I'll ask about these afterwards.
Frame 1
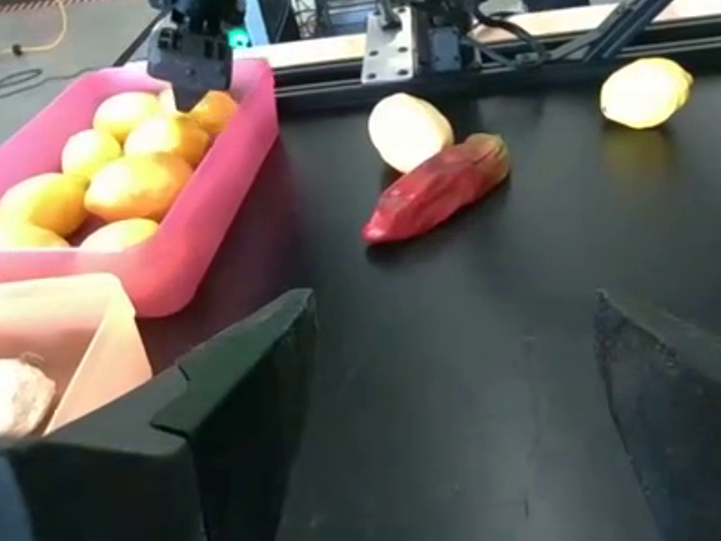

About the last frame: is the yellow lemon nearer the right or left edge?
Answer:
left
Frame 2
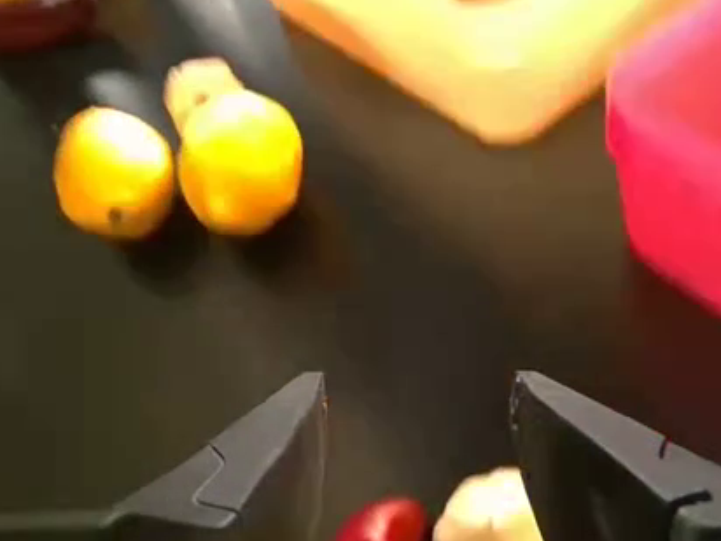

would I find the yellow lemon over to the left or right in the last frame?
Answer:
left
